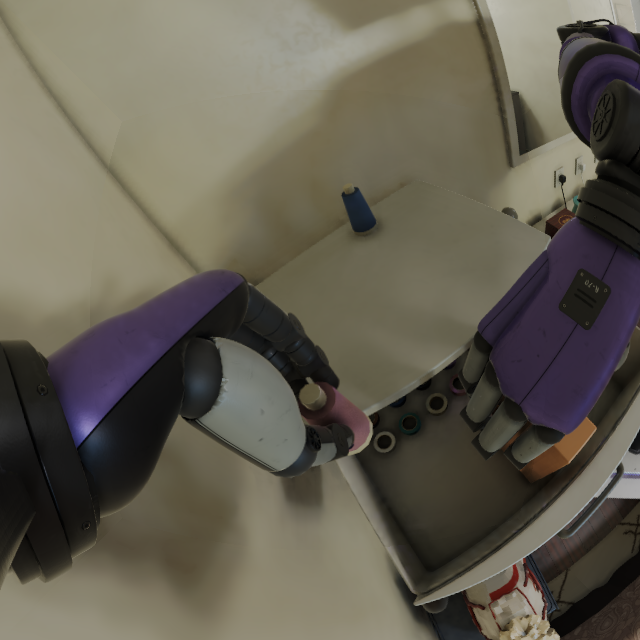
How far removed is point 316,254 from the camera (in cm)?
65.4

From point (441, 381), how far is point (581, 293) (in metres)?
0.407

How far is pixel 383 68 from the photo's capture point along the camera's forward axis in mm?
508

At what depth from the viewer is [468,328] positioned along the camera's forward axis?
0.384 metres

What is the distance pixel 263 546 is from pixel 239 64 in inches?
34.76

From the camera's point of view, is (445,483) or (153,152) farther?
(153,152)

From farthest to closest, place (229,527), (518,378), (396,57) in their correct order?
(396,57) → (229,527) → (518,378)

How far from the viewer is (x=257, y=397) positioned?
13.0 centimetres

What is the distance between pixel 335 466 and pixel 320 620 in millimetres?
585

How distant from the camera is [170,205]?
1.931 feet

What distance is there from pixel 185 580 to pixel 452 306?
1.649 feet

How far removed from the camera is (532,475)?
32.5 cm

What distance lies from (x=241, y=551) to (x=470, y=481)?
379mm

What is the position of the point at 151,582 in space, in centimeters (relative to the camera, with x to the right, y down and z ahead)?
(-15.8, 24.7, 16.3)

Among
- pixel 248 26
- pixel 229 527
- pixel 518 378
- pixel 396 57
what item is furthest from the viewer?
pixel 396 57

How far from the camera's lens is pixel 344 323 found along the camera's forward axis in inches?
19.42

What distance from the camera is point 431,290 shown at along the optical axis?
454 millimetres

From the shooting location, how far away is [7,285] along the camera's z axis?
17.8cm

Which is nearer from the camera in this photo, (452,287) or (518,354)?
(518,354)

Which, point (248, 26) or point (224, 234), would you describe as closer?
point (248, 26)

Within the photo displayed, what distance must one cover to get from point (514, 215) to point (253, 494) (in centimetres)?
95.4

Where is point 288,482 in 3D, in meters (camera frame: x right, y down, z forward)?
(-0.066, 0.340, 0.547)

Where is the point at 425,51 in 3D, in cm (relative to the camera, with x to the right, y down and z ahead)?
(26.8, -68.1, 48.7)
